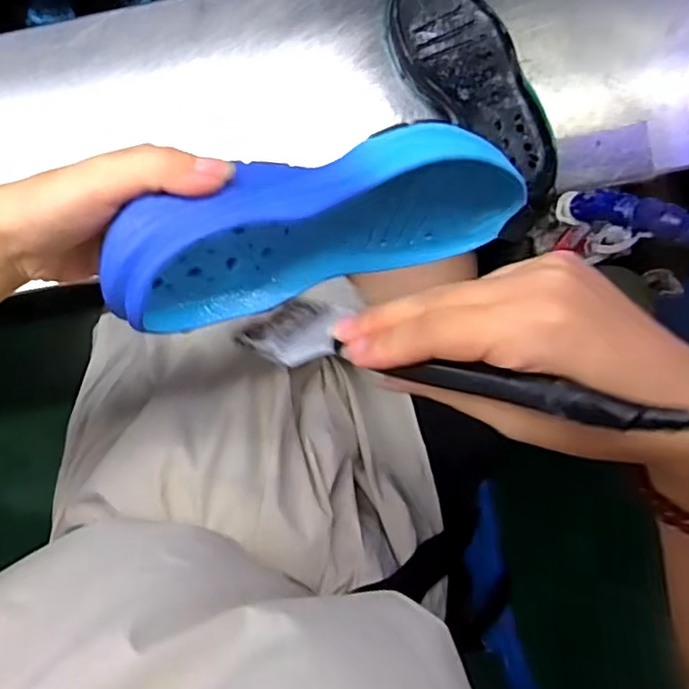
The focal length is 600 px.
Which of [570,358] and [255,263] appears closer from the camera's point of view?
[570,358]

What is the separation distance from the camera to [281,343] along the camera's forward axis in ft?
0.93

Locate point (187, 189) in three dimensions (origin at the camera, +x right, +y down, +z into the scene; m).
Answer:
(-0.063, -0.062, 0.227)

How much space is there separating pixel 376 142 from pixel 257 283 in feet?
0.29

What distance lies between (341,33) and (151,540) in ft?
1.42

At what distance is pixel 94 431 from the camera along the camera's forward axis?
1.589ft

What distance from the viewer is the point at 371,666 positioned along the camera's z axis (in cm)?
24.7

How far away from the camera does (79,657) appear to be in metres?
0.21

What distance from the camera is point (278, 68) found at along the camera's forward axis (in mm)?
497

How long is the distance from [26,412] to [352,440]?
0.80 metres

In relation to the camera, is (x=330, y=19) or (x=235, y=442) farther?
(x=330, y=19)

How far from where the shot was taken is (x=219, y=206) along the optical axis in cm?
23.5

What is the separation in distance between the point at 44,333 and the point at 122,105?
67.4 cm

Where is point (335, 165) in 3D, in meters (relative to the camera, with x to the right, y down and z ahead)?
(-0.006, -0.083, 0.271)

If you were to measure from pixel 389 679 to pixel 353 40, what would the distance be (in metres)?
0.46

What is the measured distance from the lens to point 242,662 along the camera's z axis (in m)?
0.22

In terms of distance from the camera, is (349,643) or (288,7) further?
(288,7)

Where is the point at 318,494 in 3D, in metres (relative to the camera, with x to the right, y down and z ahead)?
(-0.022, 0.094, 0.416)

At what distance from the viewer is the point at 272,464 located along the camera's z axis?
0.41 m

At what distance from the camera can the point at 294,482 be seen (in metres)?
0.41

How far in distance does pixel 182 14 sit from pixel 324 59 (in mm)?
133

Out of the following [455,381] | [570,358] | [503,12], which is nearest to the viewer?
[570,358]

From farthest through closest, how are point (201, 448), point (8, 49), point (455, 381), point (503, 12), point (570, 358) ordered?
point (503, 12)
point (8, 49)
point (201, 448)
point (455, 381)
point (570, 358)
